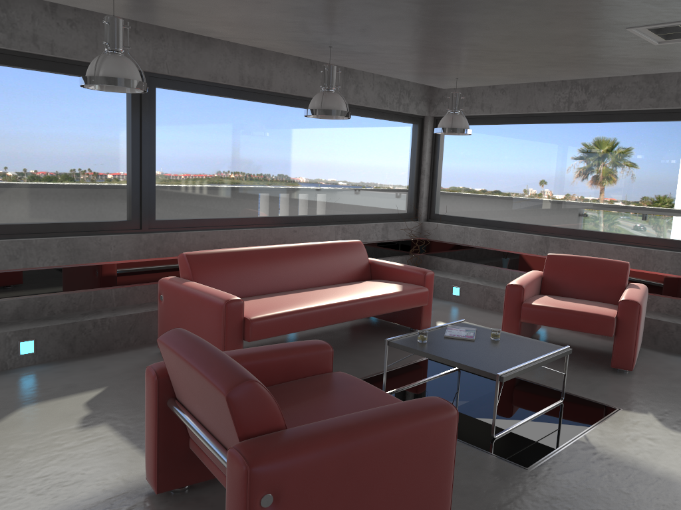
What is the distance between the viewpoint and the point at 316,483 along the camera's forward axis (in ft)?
7.09

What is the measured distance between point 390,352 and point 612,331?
1.94 metres

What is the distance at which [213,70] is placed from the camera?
582 centimetres

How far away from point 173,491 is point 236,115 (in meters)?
4.23

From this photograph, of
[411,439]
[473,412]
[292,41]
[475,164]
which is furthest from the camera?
[475,164]

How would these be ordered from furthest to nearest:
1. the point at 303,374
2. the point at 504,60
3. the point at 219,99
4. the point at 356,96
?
1. the point at 356,96
2. the point at 219,99
3. the point at 504,60
4. the point at 303,374

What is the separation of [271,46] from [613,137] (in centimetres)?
415

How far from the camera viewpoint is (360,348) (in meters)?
5.53

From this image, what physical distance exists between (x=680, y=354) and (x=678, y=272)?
34.7 inches

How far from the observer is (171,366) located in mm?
2711

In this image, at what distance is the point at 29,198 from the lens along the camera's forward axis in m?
4.94

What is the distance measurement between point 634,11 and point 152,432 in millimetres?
3485

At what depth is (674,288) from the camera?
6235 mm

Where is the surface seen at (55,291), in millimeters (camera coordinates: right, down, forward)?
(-2440, 310, 5050)

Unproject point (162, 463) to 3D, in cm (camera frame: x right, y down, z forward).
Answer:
(-87, 102, 288)

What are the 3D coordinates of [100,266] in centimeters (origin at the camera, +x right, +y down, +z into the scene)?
(-216, 10, 530)

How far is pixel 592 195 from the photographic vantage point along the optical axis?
6962 millimetres

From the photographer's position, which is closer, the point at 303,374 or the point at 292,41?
the point at 303,374

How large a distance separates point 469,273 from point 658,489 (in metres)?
4.87

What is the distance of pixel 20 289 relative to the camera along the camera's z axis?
485 centimetres

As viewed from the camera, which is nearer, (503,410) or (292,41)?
(503,410)

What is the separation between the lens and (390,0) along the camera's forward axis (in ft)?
11.2

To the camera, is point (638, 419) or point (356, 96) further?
point (356, 96)
